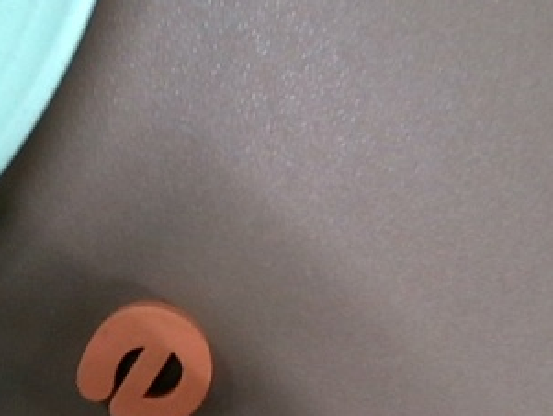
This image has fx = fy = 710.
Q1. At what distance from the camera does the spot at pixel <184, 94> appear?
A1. 5.5 inches

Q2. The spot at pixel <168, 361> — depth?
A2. 5.4 inches

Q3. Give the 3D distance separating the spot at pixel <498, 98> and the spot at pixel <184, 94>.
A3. 2.4 inches

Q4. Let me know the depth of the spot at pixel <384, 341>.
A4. 5.8 inches

